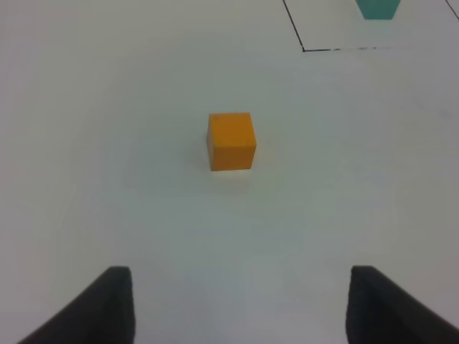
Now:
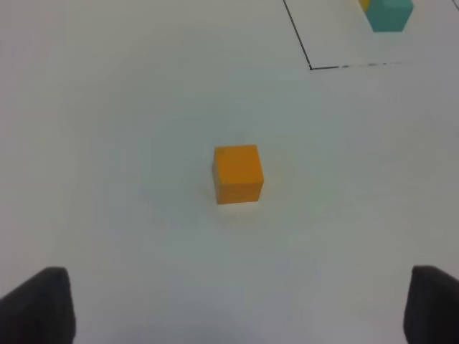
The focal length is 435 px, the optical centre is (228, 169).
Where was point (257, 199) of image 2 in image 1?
[249, 167]
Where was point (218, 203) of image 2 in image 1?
[211, 169]
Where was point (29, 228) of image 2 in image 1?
[25, 187]
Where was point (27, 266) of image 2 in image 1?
[22, 222]
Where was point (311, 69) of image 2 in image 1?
[304, 50]
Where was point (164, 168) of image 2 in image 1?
[159, 136]
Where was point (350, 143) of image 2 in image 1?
[341, 118]
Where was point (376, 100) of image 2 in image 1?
[366, 81]
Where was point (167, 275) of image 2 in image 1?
[160, 233]
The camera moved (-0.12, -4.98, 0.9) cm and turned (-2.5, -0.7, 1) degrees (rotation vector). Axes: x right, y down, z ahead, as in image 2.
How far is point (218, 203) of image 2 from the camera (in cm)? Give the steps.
In image 1: (211, 169)
Lens distortion: small
Corrected for the turn = (211, 169) rotated by (2.5, 0.7, -1) degrees = (216, 150)
Parallax in y = 150 - 203 = -53 px
Pixels from centre = 150 - 169 = -19 px
Depth = (focal length * move down - pixels from centre * move ahead) / parallax = (435 * (-4.98) - (-19) * 0.9) / (-53) = (-2166.3 - (-17.1)) / (-53) = -2149.2 / (-53) = 40.6 cm
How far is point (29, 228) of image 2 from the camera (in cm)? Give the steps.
In image 1: (25, 187)
Lens distortion: small
Corrected for the turn = (25, 187) rotated by (2.5, 0.7, -1) degrees = (32, 171)
Parallax in y = 171 - 228 = -57 px
Pixels from centre = 171 - 169 = 2 px
Depth = (focal length * move down - pixels from centre * move ahead) / parallax = (435 * (-4.98) - 2 * 0.9) / (-57) = (-2166.3 - 1.8) / (-57) = -2168.1 / (-57) = 38.0 cm
